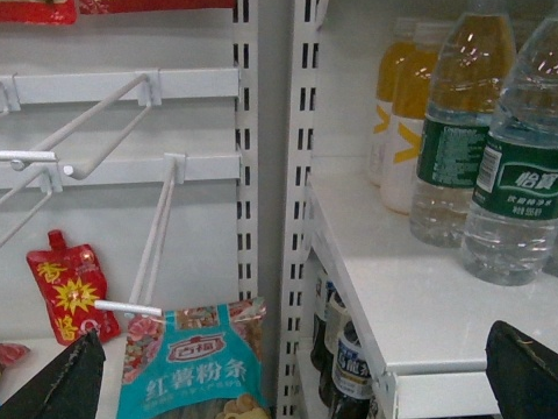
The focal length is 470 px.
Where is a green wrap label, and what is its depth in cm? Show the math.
Location: (522, 180)
Endpoints: (520, 218), (531, 146)
Apparent size = sqrt((531 - 520)^2 + (218 - 146)^2) = 73 px
True size ≈ 5.3 cm
Depth = focal length * true size / apparent size = 470 * 5.3 / 73 = 34.1 cm
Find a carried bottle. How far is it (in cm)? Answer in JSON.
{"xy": [548, 108], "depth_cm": 31.1}
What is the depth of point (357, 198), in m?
0.531
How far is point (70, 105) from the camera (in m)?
0.518
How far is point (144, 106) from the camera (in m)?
0.530
